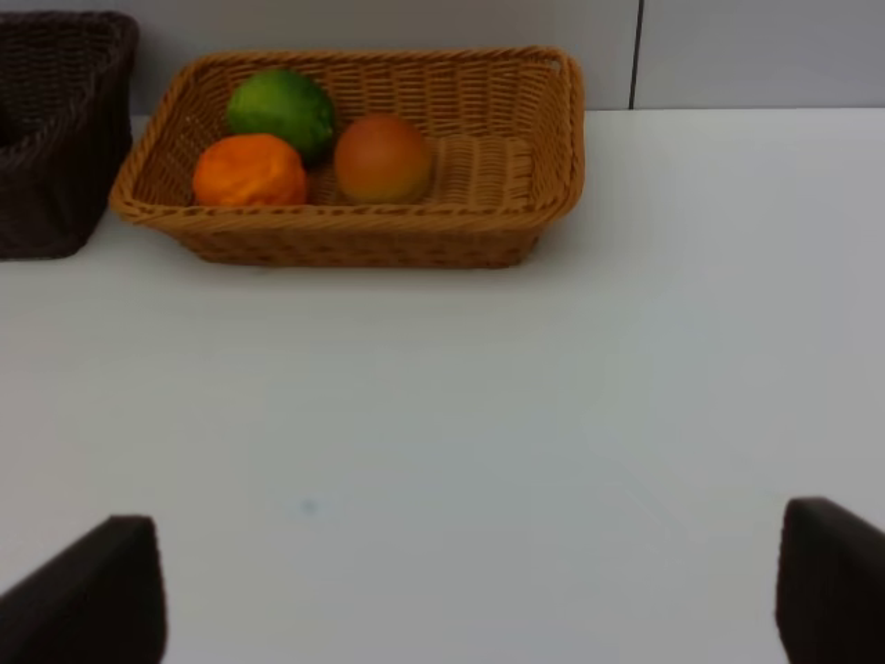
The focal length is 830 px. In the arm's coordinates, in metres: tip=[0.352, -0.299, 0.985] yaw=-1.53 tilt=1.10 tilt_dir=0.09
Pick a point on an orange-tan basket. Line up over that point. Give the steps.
Orange-tan basket: at (347, 242)
Spot straight below the gripper: below the picture
Offset right in the picture ≈ -0.085 m
Offset up in the picture ≈ 0.336 m
Picture right, in the arm's axes = (cos(yaw), sin(yaw)) = (cos(-1.53), sin(-1.53)) = (0.041, -0.999)
Picture up, in the arm's axes = (-sin(yaw), cos(yaw)) = (0.999, 0.041)
Move = offset right × picture right + offset up × picture up = -0.085 × (0.041, -0.999) + 0.336 × (0.999, 0.041) = (0.332, 0.099) m
New position = tip + move = (0.352, -0.299) + (0.332, 0.099) = (0.684, -0.200) m
Length of the move = √(0.332² + 0.099²) = 0.346 m
Lined up before moving (within 0.02 m)? 0.346 ≥ 0.02, so no
